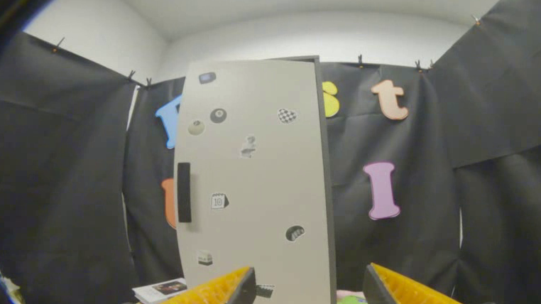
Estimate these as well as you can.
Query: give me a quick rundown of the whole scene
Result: A pale door or panel with a handle and scattered stickers stands in the middle, partly blocking the view behind it. Black sheeting is clipped up around the space, with colourful letter shapes on it and white wall above. Two yellow-orange gripper fingers show at the bottom, near what looks like a booklet or printed sheet.
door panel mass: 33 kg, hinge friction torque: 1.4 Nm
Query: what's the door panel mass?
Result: 33 kg
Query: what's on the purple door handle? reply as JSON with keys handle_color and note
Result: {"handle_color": "black", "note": "The door handle is black, not purple, and nothing is visible on it."}
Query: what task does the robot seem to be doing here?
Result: Possibly opening or closing the pale door, though the gripper isn't on the handle so it's not certain.
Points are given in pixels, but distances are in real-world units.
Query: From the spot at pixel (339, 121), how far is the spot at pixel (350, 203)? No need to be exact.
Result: Somewhere around 0.48m.
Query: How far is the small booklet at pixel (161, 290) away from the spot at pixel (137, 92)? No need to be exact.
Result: The distance is about 1.35m.
